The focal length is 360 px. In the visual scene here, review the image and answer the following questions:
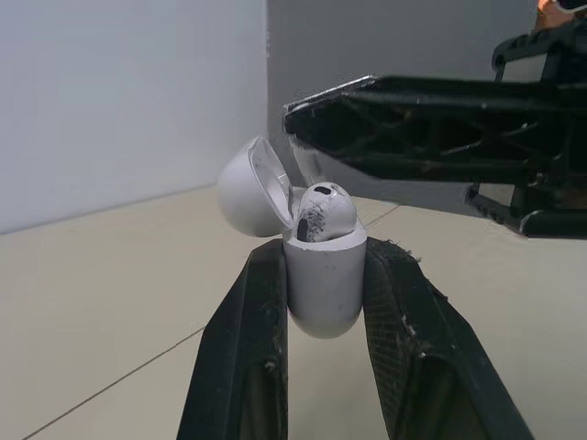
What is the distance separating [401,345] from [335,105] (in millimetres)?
58

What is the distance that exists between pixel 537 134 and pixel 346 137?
0.05 metres

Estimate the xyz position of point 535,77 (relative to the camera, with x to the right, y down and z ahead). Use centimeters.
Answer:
(6.3, -3.8, 9.4)

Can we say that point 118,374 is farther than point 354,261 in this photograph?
Yes

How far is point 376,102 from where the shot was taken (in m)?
0.09

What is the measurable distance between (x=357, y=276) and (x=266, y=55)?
881 millimetres

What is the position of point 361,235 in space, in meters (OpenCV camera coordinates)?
(0.015, 0.003, 0.083)

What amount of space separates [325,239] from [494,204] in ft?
0.19

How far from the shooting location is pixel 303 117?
94 millimetres

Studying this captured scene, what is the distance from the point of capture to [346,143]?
0.09m

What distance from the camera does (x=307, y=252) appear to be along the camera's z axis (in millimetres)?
79

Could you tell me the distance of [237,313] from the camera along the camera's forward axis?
0.217 ft

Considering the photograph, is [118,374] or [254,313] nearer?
[254,313]

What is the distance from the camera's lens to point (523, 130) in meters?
0.09

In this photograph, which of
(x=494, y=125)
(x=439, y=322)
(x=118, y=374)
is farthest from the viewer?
(x=118, y=374)

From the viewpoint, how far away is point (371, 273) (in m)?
0.08

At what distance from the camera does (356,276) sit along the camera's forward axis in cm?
8.2
